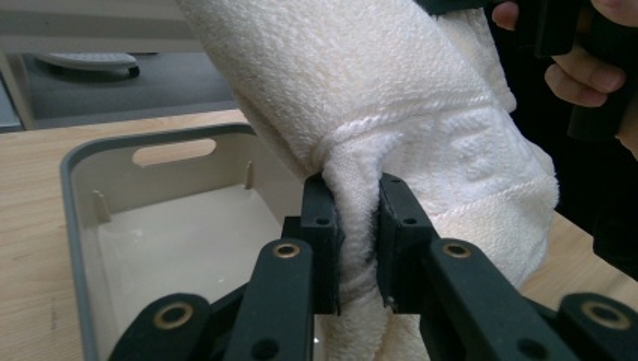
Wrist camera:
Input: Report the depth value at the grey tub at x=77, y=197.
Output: 10.3 in
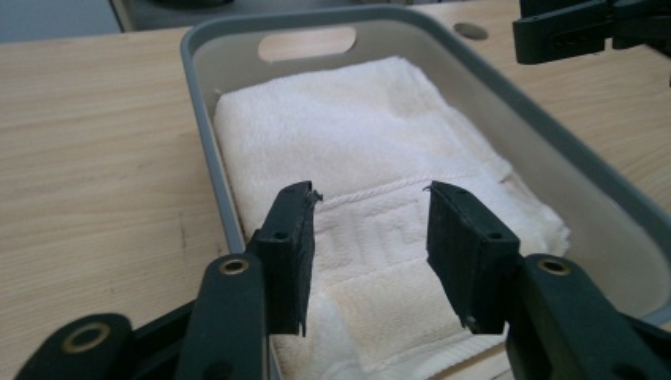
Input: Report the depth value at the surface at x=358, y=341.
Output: 5.9 in
